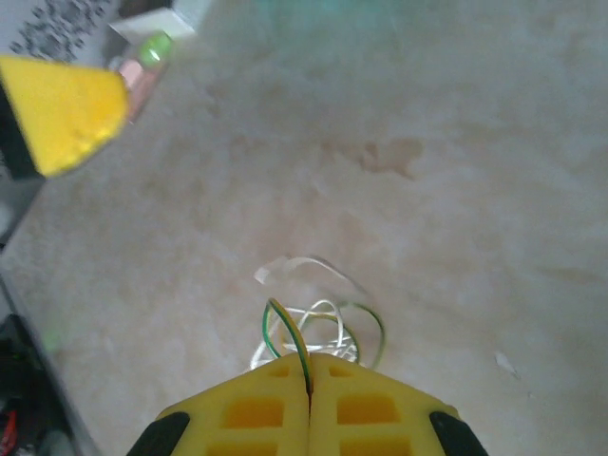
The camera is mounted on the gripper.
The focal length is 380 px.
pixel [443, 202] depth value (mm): 200
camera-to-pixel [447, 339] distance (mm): 174
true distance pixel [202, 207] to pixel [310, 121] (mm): 114
